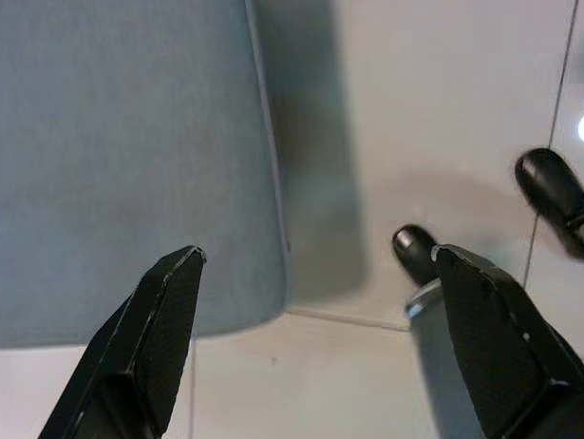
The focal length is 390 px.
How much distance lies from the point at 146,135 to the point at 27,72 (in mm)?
110

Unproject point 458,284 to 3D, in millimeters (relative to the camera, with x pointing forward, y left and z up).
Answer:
(100, -43, -17)

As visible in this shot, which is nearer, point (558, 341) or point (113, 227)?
point (558, 341)

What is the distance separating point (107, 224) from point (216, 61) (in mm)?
177

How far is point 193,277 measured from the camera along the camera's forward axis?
0.345ft

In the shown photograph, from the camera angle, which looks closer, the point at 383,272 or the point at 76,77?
the point at 76,77

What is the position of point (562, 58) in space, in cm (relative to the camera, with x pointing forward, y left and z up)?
(59.6, -41.9, 24.9)

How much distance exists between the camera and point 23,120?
0.334 m

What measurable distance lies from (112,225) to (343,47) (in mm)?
550

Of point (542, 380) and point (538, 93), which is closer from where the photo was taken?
point (542, 380)

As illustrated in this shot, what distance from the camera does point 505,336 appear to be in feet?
0.254

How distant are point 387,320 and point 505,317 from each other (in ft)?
2.204

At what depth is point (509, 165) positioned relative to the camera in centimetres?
64.4

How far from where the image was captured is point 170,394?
8.4 cm

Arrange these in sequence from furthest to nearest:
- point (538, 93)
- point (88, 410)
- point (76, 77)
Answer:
point (538, 93)
point (76, 77)
point (88, 410)

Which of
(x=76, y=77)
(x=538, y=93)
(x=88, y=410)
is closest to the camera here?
(x=88, y=410)

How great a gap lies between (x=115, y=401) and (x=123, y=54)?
0.342 meters

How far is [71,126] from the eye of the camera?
1.112 feet

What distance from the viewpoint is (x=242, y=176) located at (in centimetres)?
35.9

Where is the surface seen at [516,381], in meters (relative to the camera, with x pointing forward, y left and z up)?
(0.073, -0.043, -0.031)

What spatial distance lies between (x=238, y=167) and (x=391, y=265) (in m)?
0.440

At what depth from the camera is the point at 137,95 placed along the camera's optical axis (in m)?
0.340

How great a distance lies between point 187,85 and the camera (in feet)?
1.141
